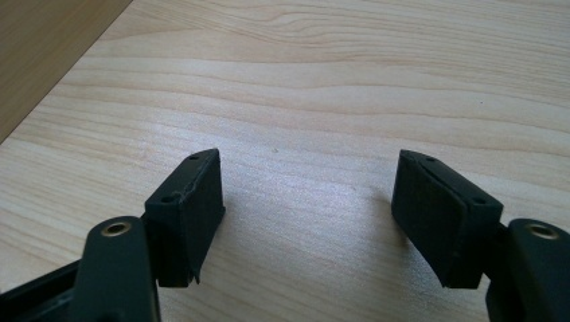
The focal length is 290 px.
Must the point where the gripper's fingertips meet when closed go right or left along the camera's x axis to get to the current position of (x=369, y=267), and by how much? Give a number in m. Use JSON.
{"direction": "right", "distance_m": 0.019}

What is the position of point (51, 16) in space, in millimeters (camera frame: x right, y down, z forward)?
(-100, -62, 125)

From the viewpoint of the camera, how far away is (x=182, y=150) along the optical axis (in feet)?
0.384

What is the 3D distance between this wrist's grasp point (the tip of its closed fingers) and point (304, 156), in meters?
0.009

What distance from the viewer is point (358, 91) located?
5.22 inches

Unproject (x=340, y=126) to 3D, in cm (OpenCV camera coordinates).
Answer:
(2.4, -1.4, 12.3)

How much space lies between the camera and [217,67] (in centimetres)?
14.0

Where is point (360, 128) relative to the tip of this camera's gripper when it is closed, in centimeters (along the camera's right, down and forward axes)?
(2.3, -2.0, 1.0)

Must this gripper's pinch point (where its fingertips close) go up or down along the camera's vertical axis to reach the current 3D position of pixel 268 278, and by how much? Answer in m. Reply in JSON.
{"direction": "down", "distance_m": 0.031}

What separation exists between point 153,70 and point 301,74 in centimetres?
7.0

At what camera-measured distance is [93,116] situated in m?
0.126

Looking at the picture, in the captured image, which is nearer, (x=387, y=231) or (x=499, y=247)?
(x=499, y=247)

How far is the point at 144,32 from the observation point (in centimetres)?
15.2

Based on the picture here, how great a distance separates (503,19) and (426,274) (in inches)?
5.93

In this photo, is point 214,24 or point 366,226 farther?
point 214,24

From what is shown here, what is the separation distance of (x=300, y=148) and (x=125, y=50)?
104mm

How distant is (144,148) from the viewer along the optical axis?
0.386 ft

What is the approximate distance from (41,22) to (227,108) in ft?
0.278

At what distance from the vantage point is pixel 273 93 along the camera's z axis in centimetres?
13.2

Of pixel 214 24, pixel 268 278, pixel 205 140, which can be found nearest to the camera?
pixel 268 278

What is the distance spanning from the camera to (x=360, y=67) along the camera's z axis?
140 mm

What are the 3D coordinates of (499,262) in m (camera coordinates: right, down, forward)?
(0.046, 0.022, 0.062)

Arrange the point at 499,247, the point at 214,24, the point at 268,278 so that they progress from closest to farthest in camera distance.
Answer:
the point at 499,247, the point at 268,278, the point at 214,24

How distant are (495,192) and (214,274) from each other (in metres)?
0.106

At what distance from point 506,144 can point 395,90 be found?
5.0 centimetres

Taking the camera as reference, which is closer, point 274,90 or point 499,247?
point 499,247

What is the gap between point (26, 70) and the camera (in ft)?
0.395
